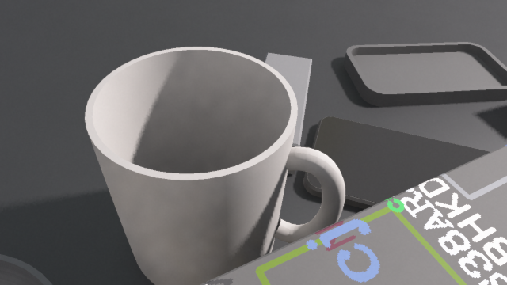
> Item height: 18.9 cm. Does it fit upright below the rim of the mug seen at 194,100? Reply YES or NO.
NO
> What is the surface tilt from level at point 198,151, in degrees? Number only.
89
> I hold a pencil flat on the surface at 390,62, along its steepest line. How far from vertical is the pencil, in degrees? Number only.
90
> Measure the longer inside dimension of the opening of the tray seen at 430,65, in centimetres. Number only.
13.5
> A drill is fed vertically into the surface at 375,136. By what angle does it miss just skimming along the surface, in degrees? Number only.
90
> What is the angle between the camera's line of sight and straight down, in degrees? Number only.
46
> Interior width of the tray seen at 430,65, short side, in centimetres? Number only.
6.9
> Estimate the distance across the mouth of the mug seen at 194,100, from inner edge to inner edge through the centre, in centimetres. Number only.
8.0
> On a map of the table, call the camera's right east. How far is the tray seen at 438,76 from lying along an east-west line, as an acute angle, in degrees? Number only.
8
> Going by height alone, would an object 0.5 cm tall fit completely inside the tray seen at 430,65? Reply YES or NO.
YES
